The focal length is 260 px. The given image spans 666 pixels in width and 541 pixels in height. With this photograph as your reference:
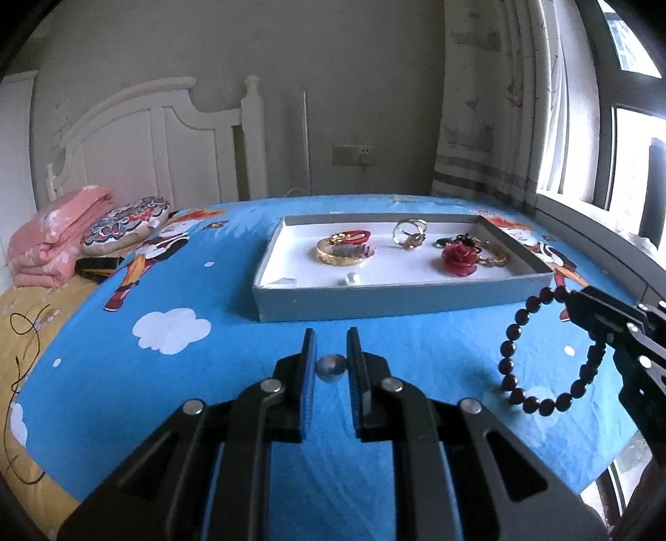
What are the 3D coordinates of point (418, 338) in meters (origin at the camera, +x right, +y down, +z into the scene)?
(0.065, 0.049, 0.182)

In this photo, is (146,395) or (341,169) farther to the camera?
(341,169)

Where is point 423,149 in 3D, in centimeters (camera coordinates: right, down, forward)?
(37.9, -51.8, 92.9)

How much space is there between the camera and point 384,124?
2.899ft

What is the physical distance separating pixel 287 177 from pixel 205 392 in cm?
95.2

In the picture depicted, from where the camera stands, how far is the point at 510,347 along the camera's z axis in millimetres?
139

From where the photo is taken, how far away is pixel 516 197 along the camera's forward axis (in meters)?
0.513

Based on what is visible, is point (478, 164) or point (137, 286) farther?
point (478, 164)

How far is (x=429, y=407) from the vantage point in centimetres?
6.3

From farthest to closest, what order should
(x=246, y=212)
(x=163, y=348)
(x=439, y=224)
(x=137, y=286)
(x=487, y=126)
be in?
(x=487, y=126), (x=246, y=212), (x=439, y=224), (x=137, y=286), (x=163, y=348)

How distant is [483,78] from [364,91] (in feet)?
1.536

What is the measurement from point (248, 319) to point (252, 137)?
87.9 cm

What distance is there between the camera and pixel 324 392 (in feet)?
0.478

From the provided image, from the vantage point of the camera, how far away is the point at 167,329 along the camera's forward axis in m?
0.192

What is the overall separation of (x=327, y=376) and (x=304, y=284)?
14.3 centimetres

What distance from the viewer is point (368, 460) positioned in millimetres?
106

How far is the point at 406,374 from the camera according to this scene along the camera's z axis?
0.154 meters
